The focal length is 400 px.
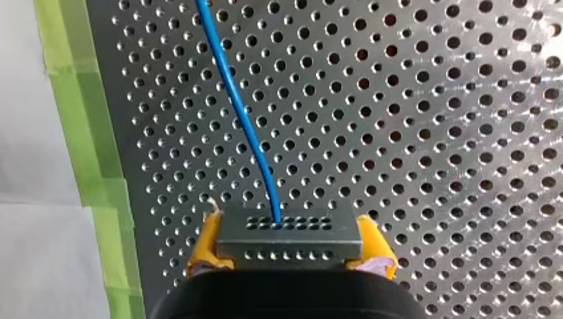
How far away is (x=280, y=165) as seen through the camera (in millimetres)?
319

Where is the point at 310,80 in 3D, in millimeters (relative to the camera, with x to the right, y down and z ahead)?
(20, -67, 298)

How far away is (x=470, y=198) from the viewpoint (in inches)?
11.62

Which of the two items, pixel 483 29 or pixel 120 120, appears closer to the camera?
pixel 483 29

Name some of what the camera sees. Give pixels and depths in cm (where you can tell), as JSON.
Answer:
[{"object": "blue cable", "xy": [246, 124]}, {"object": "grey connector", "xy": [288, 233]}, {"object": "perforated table", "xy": [432, 133], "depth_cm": 28.8}]

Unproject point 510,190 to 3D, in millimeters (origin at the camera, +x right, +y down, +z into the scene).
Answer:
(162, 14, 286)

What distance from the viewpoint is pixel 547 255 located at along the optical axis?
0.292 meters

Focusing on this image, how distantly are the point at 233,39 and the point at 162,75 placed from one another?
0.218 feet

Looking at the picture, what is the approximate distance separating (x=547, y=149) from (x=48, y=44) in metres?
0.396

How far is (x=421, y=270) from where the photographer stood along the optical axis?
31.5 cm

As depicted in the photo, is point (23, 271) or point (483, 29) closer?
point (483, 29)

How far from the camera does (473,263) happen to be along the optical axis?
0.305m

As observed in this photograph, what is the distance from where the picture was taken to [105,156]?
35.4 cm

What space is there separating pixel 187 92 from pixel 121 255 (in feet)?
0.561

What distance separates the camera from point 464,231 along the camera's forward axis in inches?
11.84

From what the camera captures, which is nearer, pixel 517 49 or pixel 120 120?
pixel 517 49

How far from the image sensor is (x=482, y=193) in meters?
0.291

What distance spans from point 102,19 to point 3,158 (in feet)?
0.575
